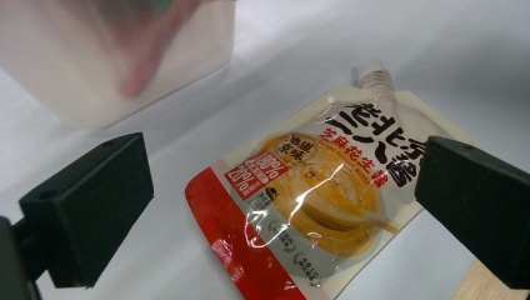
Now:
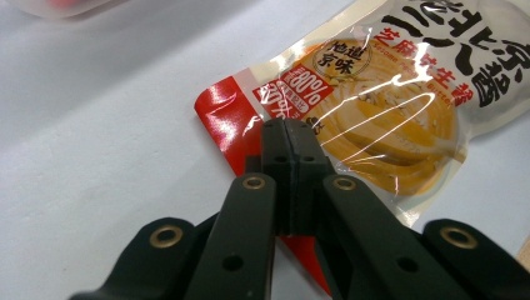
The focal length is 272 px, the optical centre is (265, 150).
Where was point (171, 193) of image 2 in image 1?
[163, 258]
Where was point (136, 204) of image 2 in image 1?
[137, 267]
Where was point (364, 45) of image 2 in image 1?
[312, 142]
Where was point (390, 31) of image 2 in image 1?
[330, 130]
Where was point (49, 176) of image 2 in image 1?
hidden
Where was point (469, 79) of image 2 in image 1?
[384, 166]
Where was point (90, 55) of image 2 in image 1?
hidden
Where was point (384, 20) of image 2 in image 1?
[326, 121]
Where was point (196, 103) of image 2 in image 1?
[186, 188]
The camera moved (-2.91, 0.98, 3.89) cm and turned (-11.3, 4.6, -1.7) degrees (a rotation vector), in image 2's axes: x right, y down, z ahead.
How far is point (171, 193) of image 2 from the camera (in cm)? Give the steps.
Same point in image 1: (163, 258)
Lens distortion: small
With the camera's turn undone = (163, 258) rotated by (11.3, -4.6, 1.7) degrees = (141, 199)
Shift in x = 141 - 171 = -30 px
Pixels from centre = 141 - 265 = -124 px
Depth = (focal length * move right - pixels from centre * move ahead) / shift = (272 * (-2.91) - (-124) * 3.89) / (-30) = (-791.52 - (-482.36)) / (-30) = -309.16 / (-30) = 10.3 cm
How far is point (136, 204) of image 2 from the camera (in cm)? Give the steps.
Same point in image 1: (137, 267)
Lens distortion: small
With the camera's turn undone = (137, 267) rotated by (11.3, -4.6, 1.7) degrees = (116, 207)
Shift in x = 116 - 136 = -20 px
Pixels from centre = 116 - 265 = -149 px
Depth = (focal length * move right - pixels from centre * move ahead) / shift = (272 * (-2.91) - (-149) * 3.89) / (-20) = (-791.52 - (-579.61)) / (-20) = -211.91 / (-20) = 10.6 cm
